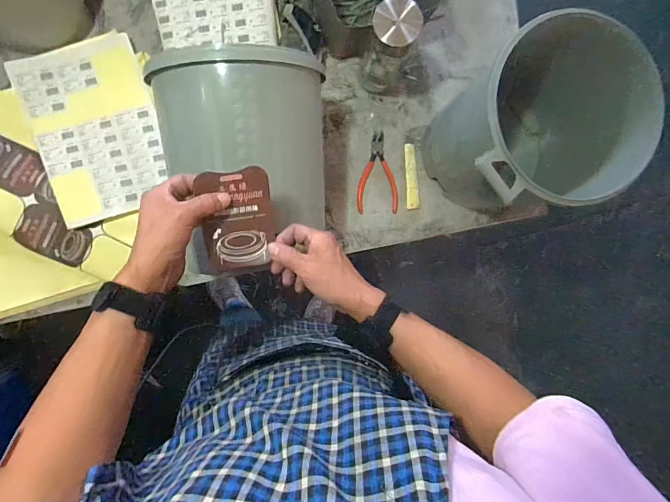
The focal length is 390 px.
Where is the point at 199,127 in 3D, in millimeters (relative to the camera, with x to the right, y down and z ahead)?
(-161, -148, 458)

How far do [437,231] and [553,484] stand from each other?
0.513 meters

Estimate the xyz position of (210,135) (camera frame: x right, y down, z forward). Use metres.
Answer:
(-0.147, -0.136, 0.454)

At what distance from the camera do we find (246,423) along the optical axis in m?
0.308

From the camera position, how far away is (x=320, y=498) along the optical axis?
22.7 centimetres

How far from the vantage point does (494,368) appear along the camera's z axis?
0.351 m

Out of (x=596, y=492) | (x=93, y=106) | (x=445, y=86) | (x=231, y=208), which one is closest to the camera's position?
(x=596, y=492)

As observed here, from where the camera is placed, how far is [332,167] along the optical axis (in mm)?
701

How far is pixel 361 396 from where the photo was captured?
1.042 feet

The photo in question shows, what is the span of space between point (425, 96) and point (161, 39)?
464mm

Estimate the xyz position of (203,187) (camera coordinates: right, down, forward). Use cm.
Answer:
(-12.9, -6.2, 38.1)

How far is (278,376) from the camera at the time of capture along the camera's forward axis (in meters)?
0.420

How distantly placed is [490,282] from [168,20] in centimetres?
77.9

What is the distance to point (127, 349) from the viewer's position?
0.322 meters

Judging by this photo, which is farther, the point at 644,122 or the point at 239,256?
the point at 644,122

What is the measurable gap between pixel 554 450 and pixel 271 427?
203mm

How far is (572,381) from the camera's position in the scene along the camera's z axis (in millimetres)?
655

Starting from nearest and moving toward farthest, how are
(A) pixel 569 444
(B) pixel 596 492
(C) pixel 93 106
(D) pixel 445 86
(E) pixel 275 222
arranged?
(B) pixel 596 492, (A) pixel 569 444, (E) pixel 275 222, (C) pixel 93 106, (D) pixel 445 86

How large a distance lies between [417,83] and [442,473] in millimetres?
655

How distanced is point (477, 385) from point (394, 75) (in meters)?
0.561

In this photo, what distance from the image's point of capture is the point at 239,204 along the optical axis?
0.394 metres

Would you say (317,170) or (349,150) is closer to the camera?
(317,170)

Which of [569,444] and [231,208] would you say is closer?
[569,444]
